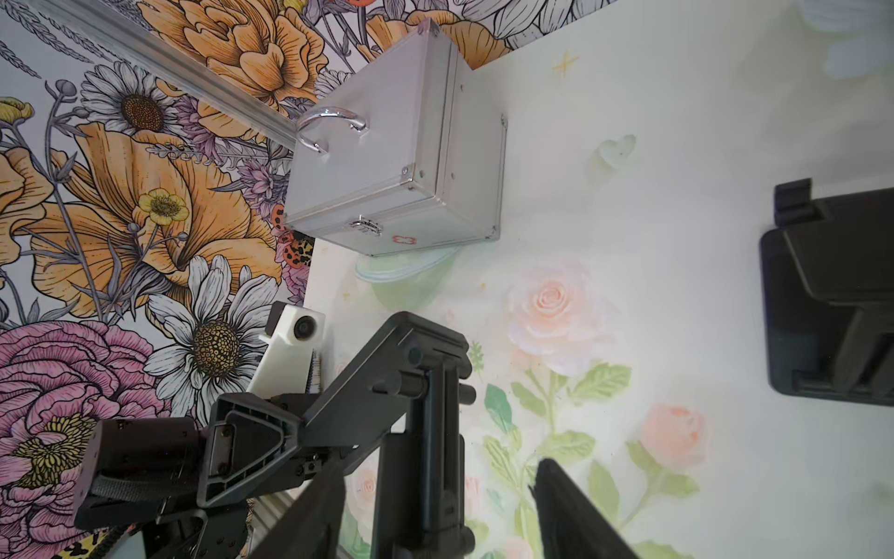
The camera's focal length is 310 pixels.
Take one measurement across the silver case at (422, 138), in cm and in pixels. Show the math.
True span ≈ 27.3 cm
Edge pixels: (302, 131), (504, 144)
Span in the image = √((504 − 302)² + (144 − 131)²) = 202 px
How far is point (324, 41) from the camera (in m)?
0.47
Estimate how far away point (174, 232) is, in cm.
55.0
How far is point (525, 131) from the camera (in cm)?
39.8
